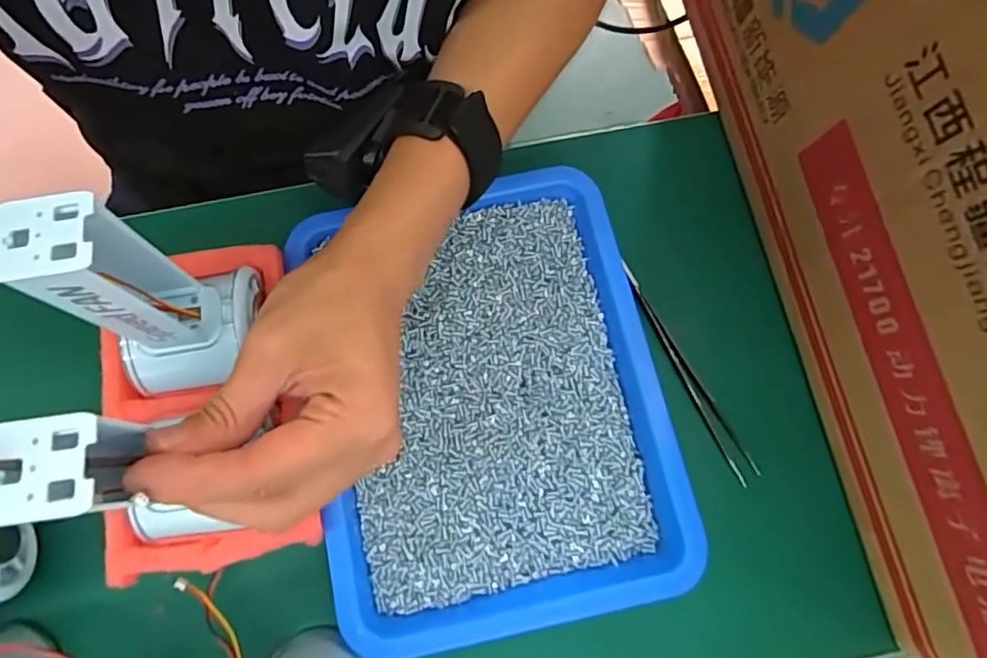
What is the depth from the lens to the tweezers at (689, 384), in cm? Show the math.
Opposite edges: (624, 269), (757, 476)
Physical size across the line of sight ≈ 13.3 cm
Size in the image = √((757 − 624)² + (476 − 269)²) = 246 px
Focal length ≈ 590 px
Distance from the camera = focal length × physical size / size in the image = 590 × 13.3 / 246 = 31.9 cm
